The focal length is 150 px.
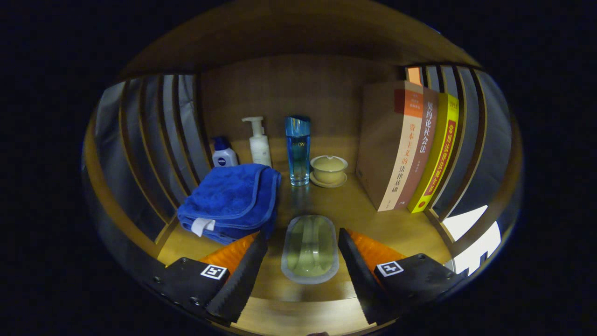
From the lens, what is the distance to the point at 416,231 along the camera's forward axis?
0.725 feet

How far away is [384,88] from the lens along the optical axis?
0.690ft

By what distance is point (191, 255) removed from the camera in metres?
0.181

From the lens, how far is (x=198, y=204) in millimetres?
228

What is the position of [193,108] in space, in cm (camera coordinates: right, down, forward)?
(-28.6, -19.7, 28.8)

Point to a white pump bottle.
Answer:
(259,142)

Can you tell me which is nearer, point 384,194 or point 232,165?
point 384,194

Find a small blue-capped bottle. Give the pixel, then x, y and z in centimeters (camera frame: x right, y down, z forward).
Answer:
[224, 154], at (-20.2, -5.9, 35.6)

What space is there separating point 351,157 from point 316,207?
0.202 m

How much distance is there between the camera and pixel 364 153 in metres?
0.362

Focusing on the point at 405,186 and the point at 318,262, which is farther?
the point at 405,186

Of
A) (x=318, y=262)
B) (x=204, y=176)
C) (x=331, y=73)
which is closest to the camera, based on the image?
(x=318, y=262)

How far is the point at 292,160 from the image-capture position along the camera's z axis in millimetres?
352

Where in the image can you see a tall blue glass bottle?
[297,149]

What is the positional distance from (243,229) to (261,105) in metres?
0.320

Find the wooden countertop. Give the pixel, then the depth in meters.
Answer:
(373, 219), 0.271 meters

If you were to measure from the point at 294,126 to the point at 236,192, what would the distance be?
185mm

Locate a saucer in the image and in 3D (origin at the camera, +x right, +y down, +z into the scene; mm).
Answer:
(331,185), at (69, 31, 358)

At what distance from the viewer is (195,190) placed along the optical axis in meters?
0.259

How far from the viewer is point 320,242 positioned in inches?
7.05

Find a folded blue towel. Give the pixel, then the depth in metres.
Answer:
(232, 198), 0.231 metres

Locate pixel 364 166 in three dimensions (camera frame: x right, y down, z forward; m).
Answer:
(0.158, -0.021, 0.368)

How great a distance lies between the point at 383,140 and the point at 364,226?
190mm
